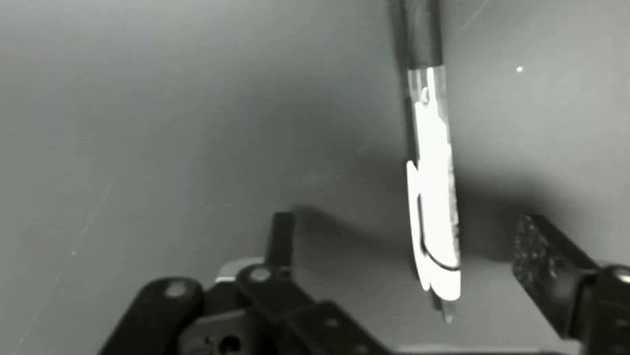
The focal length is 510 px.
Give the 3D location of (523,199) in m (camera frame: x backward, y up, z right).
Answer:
(-0.170, -0.007, 0.070)

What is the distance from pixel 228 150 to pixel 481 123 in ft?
0.278

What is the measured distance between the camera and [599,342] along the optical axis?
89 millimetres

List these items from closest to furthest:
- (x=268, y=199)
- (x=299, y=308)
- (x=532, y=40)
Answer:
(x=299, y=308), (x=532, y=40), (x=268, y=199)

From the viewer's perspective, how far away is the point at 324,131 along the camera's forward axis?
0.555ft

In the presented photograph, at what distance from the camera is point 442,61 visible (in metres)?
0.160

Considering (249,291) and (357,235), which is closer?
(249,291)

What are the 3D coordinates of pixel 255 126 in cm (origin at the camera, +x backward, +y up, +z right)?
(-17.0, 1.7, -2.0)

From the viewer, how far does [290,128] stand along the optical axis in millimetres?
170

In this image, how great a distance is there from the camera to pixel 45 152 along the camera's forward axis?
0.179 meters

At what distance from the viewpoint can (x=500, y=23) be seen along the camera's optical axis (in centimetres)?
15.6

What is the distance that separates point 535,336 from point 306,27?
5.35 inches

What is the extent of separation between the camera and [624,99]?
15.9 cm

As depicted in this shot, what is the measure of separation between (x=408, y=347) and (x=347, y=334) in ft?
0.356

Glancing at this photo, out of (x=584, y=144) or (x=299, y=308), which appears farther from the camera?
(x=584, y=144)

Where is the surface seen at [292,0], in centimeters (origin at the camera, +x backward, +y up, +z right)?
(-15.8, 5.5, -0.7)

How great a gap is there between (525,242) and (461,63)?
5.9 cm

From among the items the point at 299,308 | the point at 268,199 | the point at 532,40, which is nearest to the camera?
the point at 299,308

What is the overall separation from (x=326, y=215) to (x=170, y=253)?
6.0cm

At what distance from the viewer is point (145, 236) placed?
18.5 cm

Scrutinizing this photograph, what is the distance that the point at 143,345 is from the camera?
0.094m

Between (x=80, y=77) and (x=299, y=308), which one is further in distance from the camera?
(x=80, y=77)

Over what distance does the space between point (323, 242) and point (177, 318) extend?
8.4 centimetres
